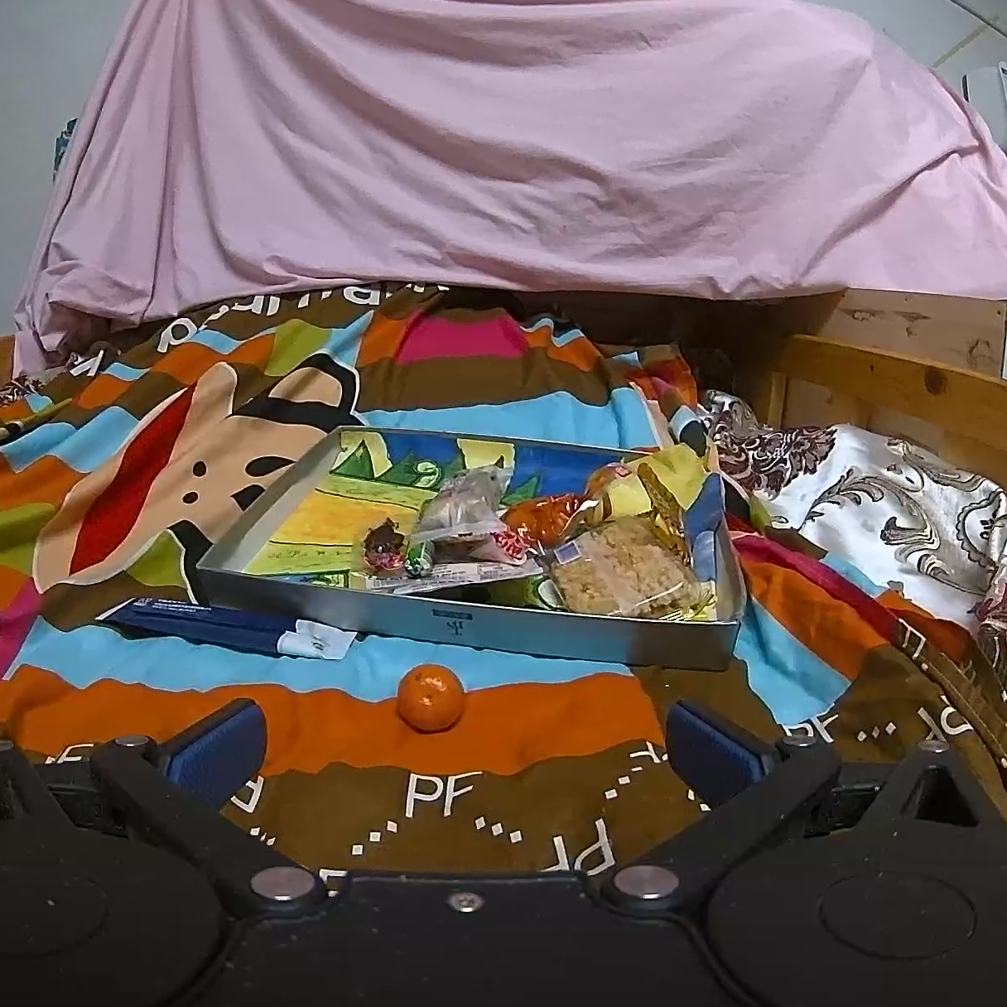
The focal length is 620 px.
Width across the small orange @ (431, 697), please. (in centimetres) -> About 3.6 cm
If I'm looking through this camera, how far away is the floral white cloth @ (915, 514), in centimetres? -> About 35.3 cm
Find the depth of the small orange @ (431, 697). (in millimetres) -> About 305 mm
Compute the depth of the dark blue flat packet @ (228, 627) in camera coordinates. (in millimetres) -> About 369 mm
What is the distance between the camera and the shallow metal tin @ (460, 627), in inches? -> About 14.5 in
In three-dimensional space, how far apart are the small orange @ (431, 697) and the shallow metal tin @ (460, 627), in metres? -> About 0.070 m
